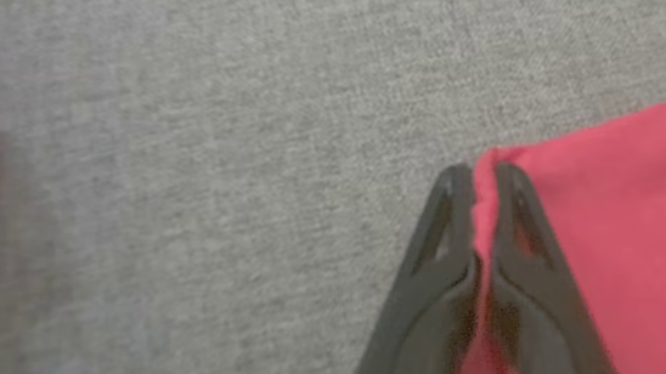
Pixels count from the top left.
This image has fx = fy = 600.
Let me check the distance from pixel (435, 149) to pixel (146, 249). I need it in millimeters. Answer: 51 millimeters.
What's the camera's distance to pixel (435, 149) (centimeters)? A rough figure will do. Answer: 11 centimeters.
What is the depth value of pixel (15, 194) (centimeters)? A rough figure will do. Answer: 12 centimeters.
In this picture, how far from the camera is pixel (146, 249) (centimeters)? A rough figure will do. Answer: 11 centimeters.
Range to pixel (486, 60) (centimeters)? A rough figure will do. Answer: 11 centimeters.
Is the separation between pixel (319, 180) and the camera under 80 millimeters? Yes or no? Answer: No.
